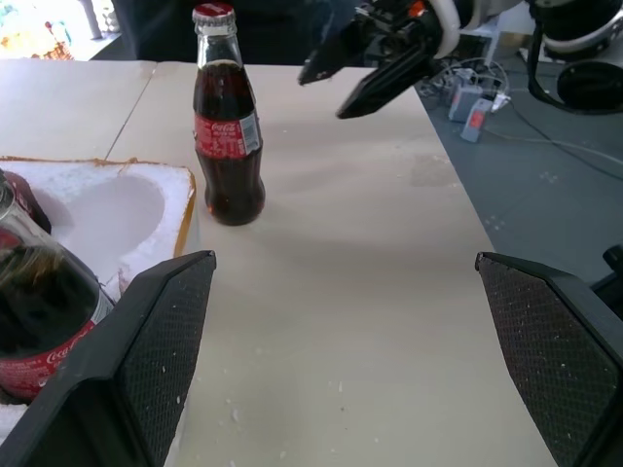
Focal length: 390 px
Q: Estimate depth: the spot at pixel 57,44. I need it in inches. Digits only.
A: 46.6
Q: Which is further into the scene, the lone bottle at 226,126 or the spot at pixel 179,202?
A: lone bottle at 226,126
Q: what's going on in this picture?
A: Two dark gripper jaws frame a pale tabletop with a glass cola bottle standing on it, more cola in a white container at left, and another robot gripper at the top right.
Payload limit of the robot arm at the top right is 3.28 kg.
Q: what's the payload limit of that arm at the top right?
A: 3.28 kg
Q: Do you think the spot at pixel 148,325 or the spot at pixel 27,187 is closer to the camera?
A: spot at pixel 148,325
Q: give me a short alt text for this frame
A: A gripper's view of a cola bottle on a pale tabletop, with a second robot gripper reaching in from above.
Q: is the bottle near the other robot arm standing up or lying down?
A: standing upright
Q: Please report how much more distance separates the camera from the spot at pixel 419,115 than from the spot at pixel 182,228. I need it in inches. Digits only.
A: 12.3
